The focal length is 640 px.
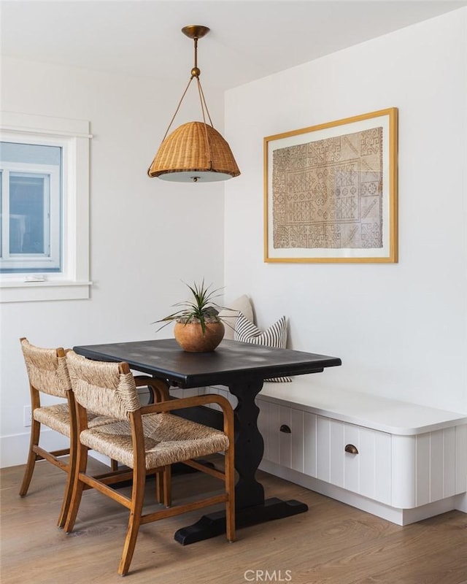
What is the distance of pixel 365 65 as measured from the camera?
12.1 feet

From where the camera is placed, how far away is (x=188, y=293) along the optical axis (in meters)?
4.67

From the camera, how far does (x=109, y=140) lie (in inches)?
168

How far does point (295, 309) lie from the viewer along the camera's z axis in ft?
13.9

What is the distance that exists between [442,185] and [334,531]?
69.5 inches

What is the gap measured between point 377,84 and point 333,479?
2160 mm

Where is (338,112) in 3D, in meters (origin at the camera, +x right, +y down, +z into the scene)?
(0.63, -1.08, 3.87)

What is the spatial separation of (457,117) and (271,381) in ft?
6.07

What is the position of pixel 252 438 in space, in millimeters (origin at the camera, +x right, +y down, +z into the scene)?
(87, 683, 3008)

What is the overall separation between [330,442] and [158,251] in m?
1.93

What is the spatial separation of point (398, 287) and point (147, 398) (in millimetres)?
1605

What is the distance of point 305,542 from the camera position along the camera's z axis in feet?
9.16

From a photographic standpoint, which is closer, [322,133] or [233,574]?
[233,574]

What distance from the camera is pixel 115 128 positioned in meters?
4.30

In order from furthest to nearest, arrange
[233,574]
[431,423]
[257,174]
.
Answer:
[257,174]
[431,423]
[233,574]

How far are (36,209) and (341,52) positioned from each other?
6.93 ft

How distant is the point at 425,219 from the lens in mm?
3355

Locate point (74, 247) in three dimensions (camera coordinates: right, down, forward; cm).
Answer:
(-102, -28, 415)

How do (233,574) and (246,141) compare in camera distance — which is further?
(246,141)

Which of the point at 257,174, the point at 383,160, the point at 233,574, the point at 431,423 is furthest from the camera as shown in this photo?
the point at 257,174

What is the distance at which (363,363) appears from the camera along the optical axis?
373cm

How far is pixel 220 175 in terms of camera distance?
11.0 ft

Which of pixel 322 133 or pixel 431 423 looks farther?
pixel 322 133
